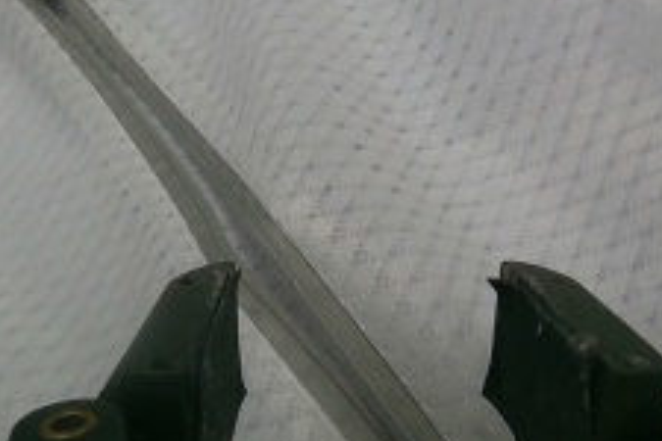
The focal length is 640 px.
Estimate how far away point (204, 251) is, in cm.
14.7
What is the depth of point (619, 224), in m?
0.14
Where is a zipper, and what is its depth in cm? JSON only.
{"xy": [298, 307], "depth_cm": 14.2}
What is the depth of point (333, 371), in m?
0.14
